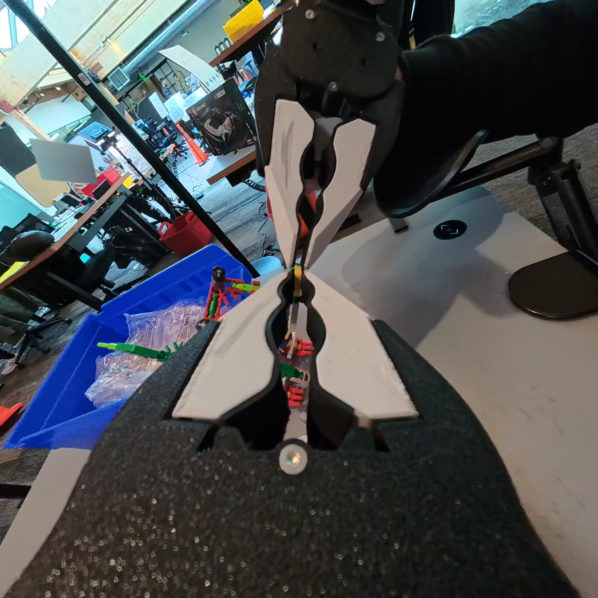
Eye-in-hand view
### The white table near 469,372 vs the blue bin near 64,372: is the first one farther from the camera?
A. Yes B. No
B

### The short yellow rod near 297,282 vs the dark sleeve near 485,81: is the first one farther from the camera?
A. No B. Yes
A

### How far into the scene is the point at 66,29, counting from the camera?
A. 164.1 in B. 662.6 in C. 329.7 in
A

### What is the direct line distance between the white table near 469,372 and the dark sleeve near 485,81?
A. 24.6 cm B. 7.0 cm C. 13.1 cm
A

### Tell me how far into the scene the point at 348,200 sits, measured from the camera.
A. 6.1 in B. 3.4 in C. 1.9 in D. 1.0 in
A

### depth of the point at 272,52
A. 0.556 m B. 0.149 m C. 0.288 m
B

